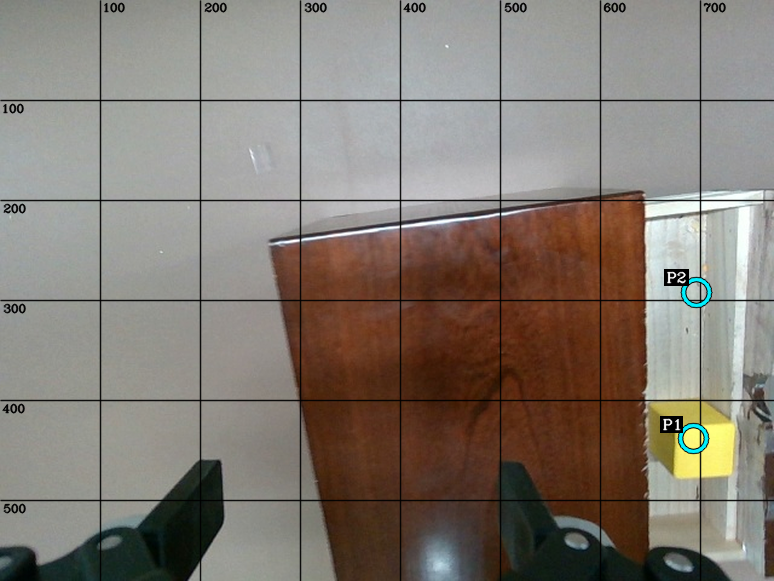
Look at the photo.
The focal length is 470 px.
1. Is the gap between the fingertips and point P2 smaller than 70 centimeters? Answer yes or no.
yes
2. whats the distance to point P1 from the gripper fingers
34.8 centimeters
